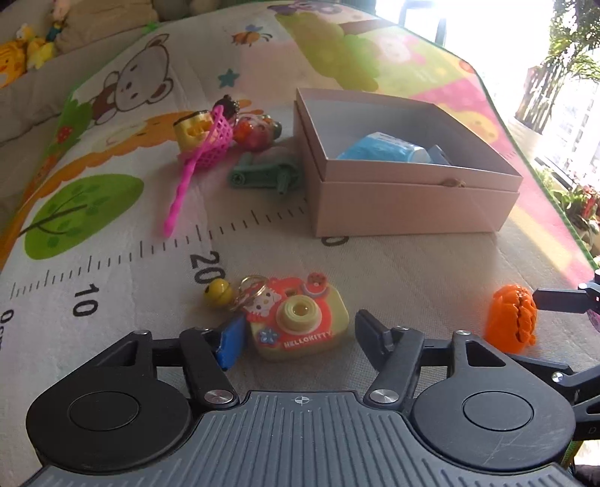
| depth reading for the point at [117, 80] | 19.4 inches |
| depth reading for the point at [392, 125] | 13.2 inches |
| the point at [313, 329]/the point at [119, 229] farther from lens | the point at [119, 229] |
| distance the point at [117, 80] to the point at [313, 329] | 29.2 inches |
